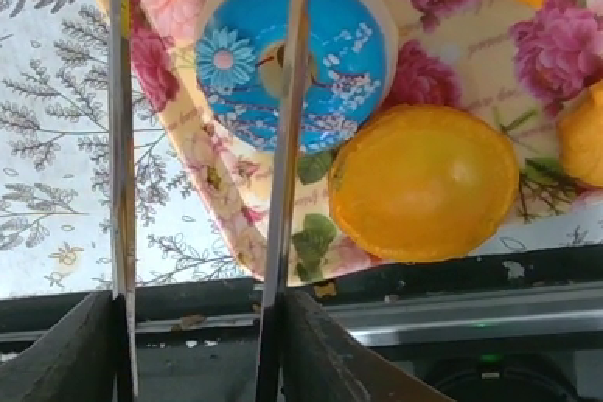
Is the orange round cake thinner than 10 cm in width? True or false? -> true
Would moving the orange round cake left or right bring it to the horizontal centre of the image? -> left
